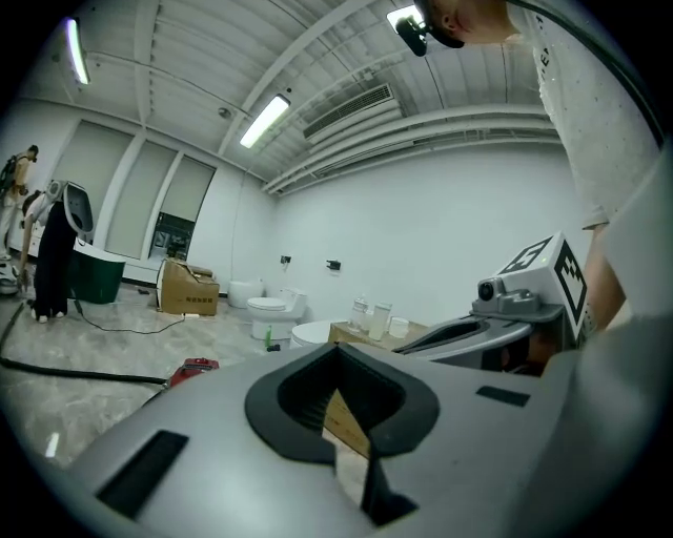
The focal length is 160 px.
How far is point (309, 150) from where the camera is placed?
206.2 cm

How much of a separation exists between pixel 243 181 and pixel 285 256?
6.782ft

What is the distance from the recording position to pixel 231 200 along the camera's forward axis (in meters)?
2.86

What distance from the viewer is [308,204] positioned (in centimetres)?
268.5

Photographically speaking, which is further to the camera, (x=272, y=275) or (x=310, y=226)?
(x=272, y=275)

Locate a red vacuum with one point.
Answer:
(189, 368)

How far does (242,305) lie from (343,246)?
2.08 meters

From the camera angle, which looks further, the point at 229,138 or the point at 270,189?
the point at 270,189

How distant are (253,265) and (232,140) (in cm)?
254.7

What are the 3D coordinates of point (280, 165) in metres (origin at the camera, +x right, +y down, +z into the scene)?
(-1.137, -2.055, 2.847)

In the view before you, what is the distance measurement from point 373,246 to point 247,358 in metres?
1.73

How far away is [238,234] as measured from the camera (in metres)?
3.02

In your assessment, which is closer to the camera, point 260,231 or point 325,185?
point 325,185

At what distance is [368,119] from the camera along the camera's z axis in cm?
140.4

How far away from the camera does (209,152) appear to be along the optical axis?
2223 mm

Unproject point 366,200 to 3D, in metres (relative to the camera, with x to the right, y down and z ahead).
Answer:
(0.395, -0.841, 1.936)

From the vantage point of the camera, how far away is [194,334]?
125.7 centimetres

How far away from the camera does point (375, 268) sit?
170.4 cm
